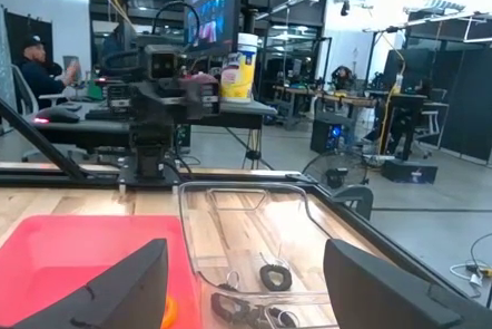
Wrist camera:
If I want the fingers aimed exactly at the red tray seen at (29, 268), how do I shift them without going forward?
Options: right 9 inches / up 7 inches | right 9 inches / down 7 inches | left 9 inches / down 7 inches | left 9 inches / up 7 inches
left 9 inches / down 7 inches
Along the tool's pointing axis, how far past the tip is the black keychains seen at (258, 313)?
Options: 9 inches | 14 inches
9 inches
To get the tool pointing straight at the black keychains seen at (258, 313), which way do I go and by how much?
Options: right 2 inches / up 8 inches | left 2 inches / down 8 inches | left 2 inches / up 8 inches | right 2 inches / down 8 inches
right 2 inches / down 8 inches
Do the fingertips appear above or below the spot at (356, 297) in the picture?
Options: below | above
above
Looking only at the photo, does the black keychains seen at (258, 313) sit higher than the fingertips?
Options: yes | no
no
